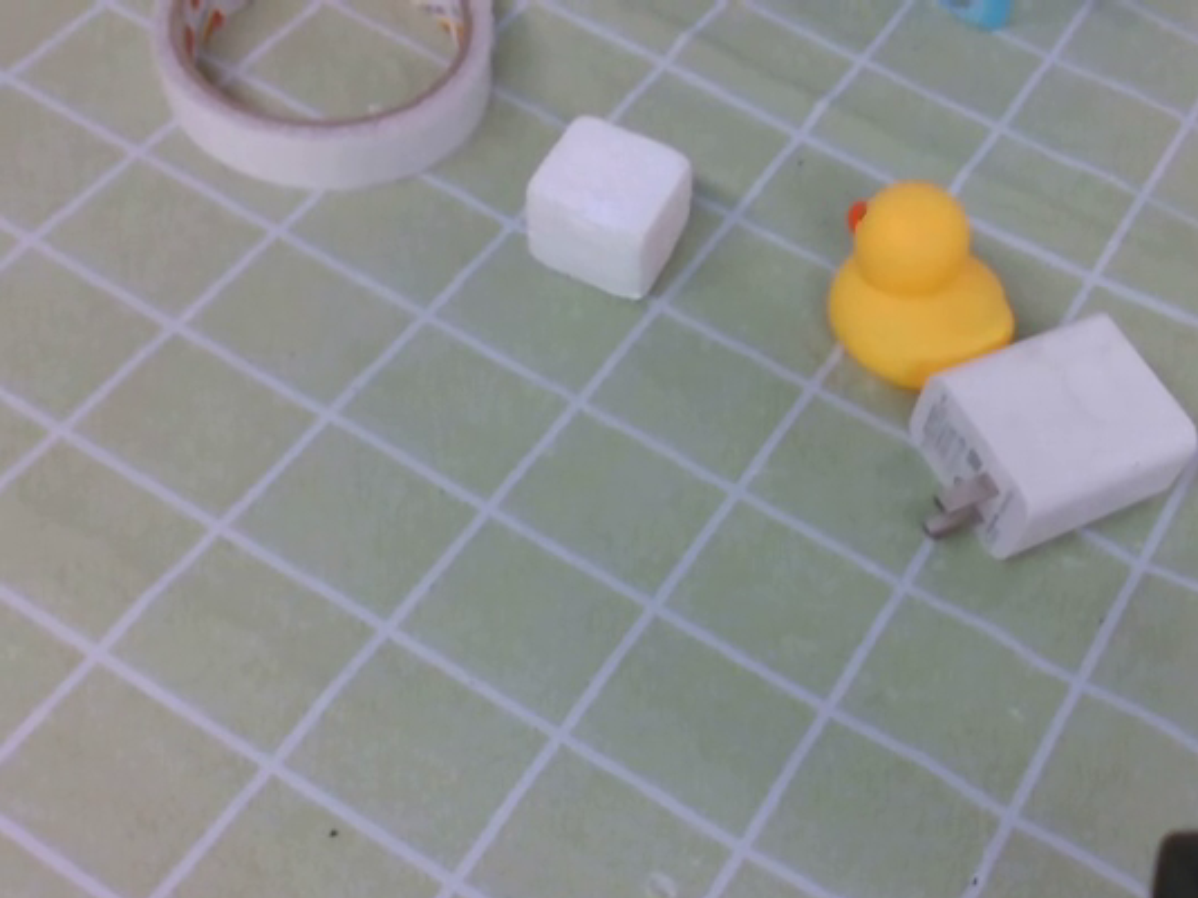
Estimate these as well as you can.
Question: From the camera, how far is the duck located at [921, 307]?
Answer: 37cm

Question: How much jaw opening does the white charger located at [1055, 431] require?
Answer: 6cm

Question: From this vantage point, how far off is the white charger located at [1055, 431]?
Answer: 34cm

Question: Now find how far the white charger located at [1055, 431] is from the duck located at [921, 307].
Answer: 5cm

